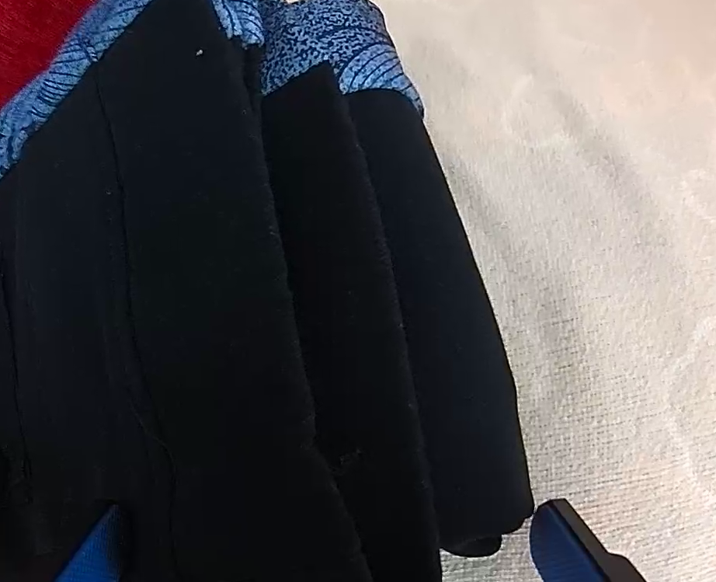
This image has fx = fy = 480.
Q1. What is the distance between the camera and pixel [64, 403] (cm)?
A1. About 11.4 cm.

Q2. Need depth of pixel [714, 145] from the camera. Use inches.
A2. Somewhere near 4.8 in.

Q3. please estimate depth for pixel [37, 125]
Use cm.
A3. The depth is 13.5 cm.

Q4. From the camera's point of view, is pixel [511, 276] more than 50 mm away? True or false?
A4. true

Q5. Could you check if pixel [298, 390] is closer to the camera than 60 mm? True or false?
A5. false

